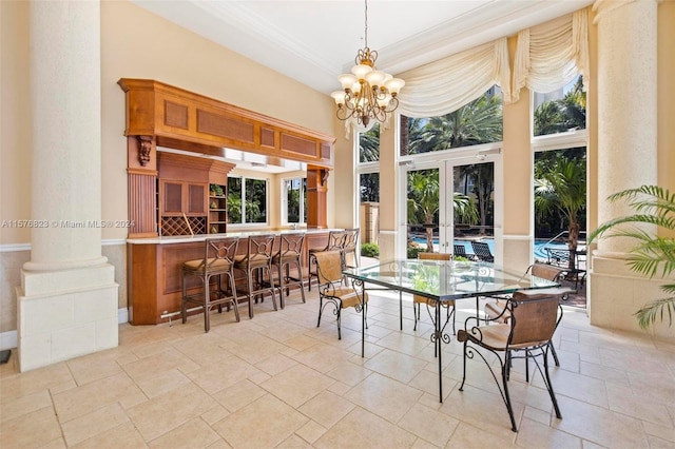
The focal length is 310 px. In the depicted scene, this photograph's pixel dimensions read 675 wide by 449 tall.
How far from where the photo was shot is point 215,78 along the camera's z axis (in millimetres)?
4438

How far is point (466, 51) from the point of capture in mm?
4648

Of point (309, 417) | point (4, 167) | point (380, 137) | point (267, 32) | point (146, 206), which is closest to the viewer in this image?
point (309, 417)

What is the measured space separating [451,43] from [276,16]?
2.49 meters

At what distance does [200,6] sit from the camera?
3688 millimetres

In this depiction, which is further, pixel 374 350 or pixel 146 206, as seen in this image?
pixel 146 206

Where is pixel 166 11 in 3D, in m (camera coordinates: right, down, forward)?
(-2.08, -2.59, 3.75)

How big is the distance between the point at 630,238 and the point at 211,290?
4.84 metres

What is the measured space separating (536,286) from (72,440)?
10.1 ft

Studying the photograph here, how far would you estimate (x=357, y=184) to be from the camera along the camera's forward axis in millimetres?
6273

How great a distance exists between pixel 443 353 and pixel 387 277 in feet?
2.85

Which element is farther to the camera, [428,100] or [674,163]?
[428,100]

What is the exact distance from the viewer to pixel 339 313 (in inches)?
121

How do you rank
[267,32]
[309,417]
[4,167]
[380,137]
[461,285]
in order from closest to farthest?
1. [309,417]
2. [461,285]
3. [4,167]
4. [267,32]
5. [380,137]

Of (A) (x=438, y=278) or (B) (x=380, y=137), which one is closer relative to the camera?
(A) (x=438, y=278)

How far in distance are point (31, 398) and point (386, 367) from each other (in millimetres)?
2508

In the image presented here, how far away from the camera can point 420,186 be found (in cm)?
539

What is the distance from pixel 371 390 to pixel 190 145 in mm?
3627

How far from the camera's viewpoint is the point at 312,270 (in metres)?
5.17

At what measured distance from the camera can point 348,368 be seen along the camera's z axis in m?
2.51

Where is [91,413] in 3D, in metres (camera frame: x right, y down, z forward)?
(-1.54, 1.18, 1.93)

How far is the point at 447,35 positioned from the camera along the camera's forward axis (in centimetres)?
441

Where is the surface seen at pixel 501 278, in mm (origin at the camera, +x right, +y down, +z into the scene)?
(1377, 456, 2592)
